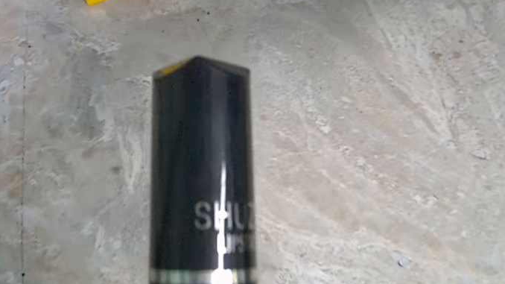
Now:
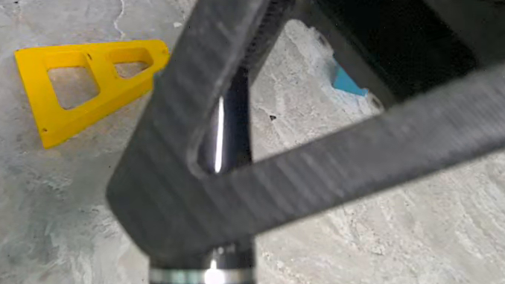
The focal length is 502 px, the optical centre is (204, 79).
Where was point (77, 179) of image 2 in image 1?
[126, 43]
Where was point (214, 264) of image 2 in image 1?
on the gripper
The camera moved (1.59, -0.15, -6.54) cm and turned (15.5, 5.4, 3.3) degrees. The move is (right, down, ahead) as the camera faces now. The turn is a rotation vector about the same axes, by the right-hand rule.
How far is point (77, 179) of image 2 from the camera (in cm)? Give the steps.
In image 1: (126, 43)
Lens distortion: small, but non-square pixels can throw off triangulation
Estimated depth: about 36.5 cm
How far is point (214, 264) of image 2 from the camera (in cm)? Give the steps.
In image 1: it moves with the camera, so can't triangulate
Estimated depth: about 8.4 cm
